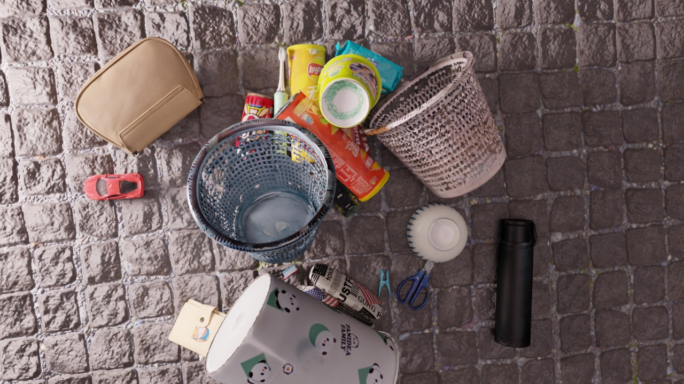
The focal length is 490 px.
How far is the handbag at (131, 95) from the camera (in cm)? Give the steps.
Opposite edges: (93, 132), (186, 58)
Actual size parallel to the image plane ~ 21.0 cm
Size in pixels = sqrt((186 - 93)**2 + (132 - 58)**2) = 119 px
Distance from the camera = focal length * actual size / size in pixels = 490 * 21.0 / 119 = 86.5 cm
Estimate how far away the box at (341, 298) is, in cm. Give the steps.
Opposite edges: (308, 274), (381, 316)
Actual size parallel to the image plane ~ 16.1 cm
Size in pixels = sqrt((381 - 308)**2 + (316 - 274)**2) = 84 px
Distance from the camera = focal length * actual size / size in pixels = 490 * 16.1 / 84 = 93.9 cm
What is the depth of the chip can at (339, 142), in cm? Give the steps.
Opposite edges: (285, 105), (379, 191)
Actual size parallel to the image plane ~ 21.9 cm
Size in pixels = sqrt((379 - 285)**2 + (191 - 105)**2) = 127 px
Distance from the camera = focal length * actual size / size in pixels = 490 * 21.9 / 127 = 84.5 cm
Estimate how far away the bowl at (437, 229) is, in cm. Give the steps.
Opposite edges: (406, 233), (468, 233)
Actual size parallel to the image plane ~ 11.7 cm
Size in pixels = 468 - 406 = 62 px
Distance from the camera = focal length * actual size / size in pixels = 490 * 11.7 / 62 = 92.5 cm
